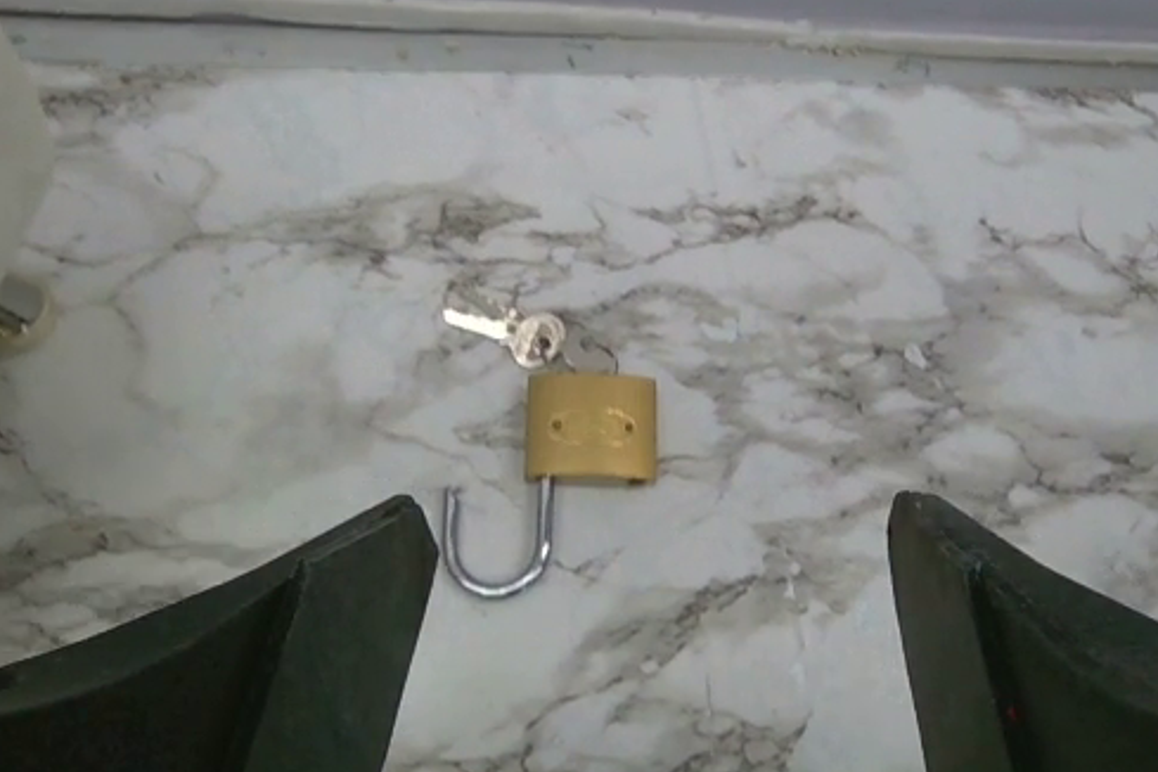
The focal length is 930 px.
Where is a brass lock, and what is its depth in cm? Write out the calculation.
Pixel: (590, 422)
Edges: (526, 428), (657, 428)
Size in the image = 657 − 526 = 131 px
Physical size ≈ 4.7 cm
Depth = focal length × physical size ÷ size in the image = 930 × 4.7 ÷ 131 = 33.4 cm
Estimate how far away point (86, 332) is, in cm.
32.5
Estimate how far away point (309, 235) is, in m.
0.357
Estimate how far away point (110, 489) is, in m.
0.308
